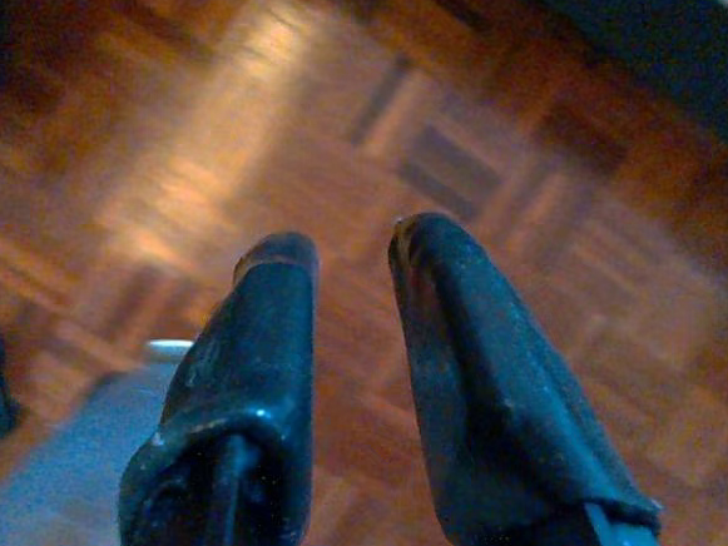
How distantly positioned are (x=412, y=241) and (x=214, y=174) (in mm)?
588

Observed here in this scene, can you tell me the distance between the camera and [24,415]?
622 mm

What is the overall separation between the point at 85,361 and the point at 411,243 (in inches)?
26.00

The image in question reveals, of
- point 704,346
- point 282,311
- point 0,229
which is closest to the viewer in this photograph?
point 282,311

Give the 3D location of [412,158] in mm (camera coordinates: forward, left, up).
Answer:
(668, -63, 150)

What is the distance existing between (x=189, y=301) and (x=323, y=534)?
391mm

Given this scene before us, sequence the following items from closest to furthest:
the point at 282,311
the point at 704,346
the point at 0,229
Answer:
the point at 282,311 < the point at 0,229 < the point at 704,346

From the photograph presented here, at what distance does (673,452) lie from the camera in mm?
839

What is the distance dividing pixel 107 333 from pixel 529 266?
1.889ft

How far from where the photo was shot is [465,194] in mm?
689

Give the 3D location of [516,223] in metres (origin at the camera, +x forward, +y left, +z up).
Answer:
(0.712, -0.212, 0.068)

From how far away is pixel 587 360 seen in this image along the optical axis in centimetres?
78.5

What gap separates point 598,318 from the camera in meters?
0.778

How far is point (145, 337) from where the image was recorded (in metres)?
0.636

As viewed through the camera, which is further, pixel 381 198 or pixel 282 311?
pixel 381 198

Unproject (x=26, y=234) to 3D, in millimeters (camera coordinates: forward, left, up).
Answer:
(602, 411, 46)

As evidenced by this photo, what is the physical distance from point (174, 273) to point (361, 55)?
1.190 ft

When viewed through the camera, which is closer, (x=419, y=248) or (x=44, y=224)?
(x=419, y=248)

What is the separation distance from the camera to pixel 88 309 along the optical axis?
0.621 meters

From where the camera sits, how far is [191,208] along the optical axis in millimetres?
627

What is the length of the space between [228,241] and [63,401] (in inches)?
11.45

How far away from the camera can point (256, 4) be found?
61.0 cm

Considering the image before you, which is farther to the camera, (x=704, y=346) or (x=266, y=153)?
(x=704, y=346)
